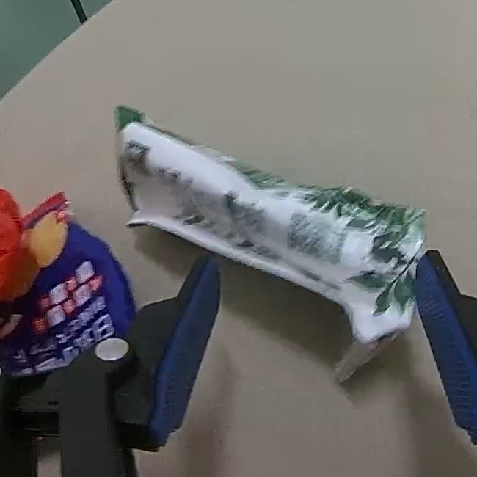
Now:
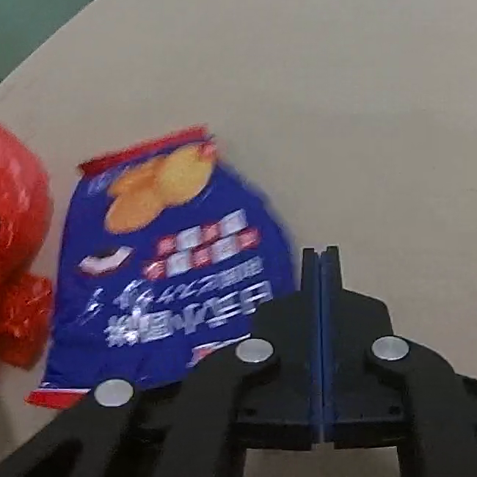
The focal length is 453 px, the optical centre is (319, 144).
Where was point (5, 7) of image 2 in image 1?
[0, 39]
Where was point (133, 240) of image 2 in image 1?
moved
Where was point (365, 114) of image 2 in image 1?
[269, 161]
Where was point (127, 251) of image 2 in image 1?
moved
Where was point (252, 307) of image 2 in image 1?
hidden
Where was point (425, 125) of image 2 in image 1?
[323, 170]
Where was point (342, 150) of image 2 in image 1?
hidden
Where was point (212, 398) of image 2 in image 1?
on the gripper
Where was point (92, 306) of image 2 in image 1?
moved
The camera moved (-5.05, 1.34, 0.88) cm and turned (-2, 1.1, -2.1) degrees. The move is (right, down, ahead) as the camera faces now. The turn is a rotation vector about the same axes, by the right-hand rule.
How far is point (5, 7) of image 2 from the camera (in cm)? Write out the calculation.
Match in image 1: (0, 39)
Lens distortion: too large to triangulate
Depth ≈ 116.6 cm
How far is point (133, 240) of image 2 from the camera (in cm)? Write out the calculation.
Match in image 1: it moved, so can't triangulate
Depth ≈ 16.4 cm
